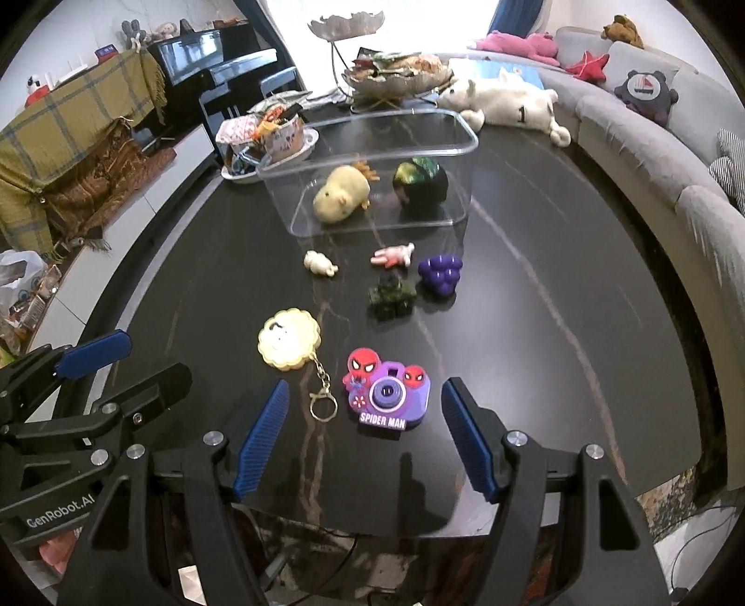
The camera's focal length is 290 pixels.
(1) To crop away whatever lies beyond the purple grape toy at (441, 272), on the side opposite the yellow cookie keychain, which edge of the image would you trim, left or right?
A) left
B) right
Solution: B)
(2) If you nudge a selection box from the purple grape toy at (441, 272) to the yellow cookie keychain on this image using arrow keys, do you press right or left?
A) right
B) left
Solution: B)
